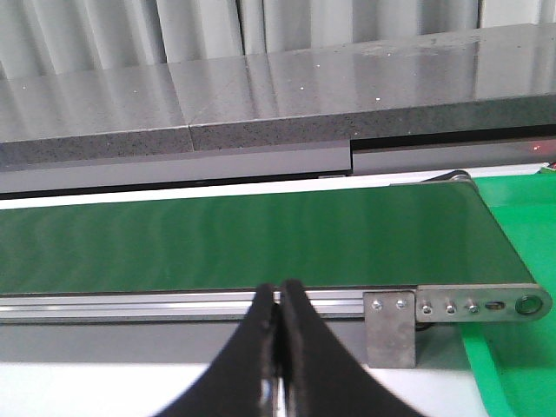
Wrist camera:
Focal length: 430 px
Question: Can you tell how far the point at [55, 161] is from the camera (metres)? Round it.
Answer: approximately 0.65 metres

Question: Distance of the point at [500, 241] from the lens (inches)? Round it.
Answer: approximately 12 inches

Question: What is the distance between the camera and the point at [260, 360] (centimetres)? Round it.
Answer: approximately 8 centimetres

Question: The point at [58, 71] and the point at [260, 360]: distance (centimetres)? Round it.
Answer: approximately 134 centimetres

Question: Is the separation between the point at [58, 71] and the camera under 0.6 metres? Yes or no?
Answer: no

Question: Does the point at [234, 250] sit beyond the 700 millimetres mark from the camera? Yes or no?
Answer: no

